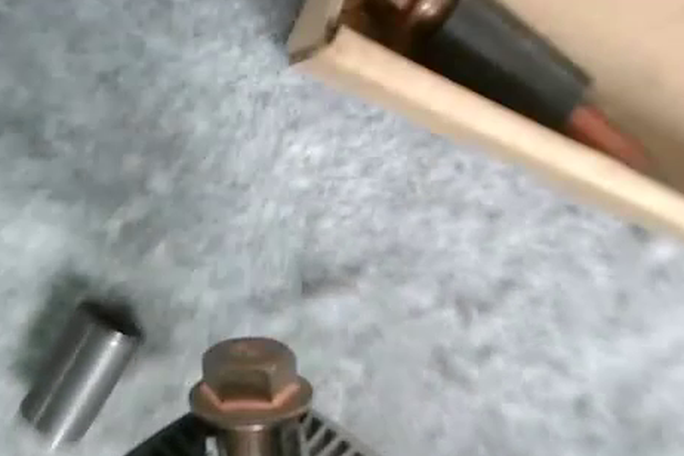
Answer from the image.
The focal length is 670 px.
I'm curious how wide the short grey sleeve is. Around 1.7 centimeters
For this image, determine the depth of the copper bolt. Around 11.8 centimeters
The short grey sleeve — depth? Around 15.7 centimeters
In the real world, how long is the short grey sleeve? Around 3.7 centimeters
